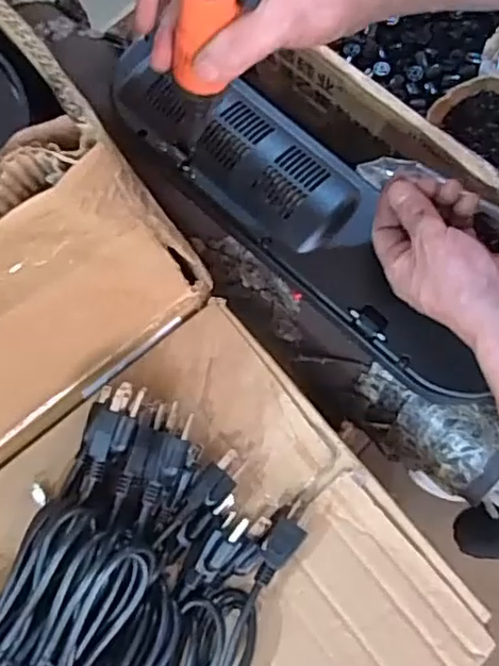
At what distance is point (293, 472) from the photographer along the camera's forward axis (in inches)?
21.57

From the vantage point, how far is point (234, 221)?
596mm

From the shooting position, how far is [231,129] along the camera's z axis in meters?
0.601

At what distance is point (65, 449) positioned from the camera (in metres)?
0.560

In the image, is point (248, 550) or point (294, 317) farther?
point (294, 317)

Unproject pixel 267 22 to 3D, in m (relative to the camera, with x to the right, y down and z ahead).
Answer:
(0.011, -0.189, 0.385)

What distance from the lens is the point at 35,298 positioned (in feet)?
1.269

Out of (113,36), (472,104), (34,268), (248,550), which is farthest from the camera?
(472,104)

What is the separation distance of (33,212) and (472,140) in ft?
2.102

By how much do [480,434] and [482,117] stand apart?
0.422m

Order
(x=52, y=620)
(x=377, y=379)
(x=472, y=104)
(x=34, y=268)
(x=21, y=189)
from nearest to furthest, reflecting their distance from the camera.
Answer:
1. (x=21, y=189)
2. (x=34, y=268)
3. (x=52, y=620)
4. (x=377, y=379)
5. (x=472, y=104)

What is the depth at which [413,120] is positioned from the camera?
0.655 meters

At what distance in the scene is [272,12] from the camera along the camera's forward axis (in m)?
0.381

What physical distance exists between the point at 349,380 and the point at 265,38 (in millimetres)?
329

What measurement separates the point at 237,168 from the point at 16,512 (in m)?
0.345

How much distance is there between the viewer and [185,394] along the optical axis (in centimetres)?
55.8

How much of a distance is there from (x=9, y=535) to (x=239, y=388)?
0.212m

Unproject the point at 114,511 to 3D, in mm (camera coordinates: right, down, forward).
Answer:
(-94, 123, 495)

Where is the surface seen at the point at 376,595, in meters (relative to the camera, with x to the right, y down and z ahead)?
(0.098, 0.196, 0.520)

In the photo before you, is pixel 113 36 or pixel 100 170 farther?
pixel 113 36

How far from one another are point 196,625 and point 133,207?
0.332 m

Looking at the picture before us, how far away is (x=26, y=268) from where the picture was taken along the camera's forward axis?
1.149 ft

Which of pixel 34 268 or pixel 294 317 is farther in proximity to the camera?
pixel 294 317
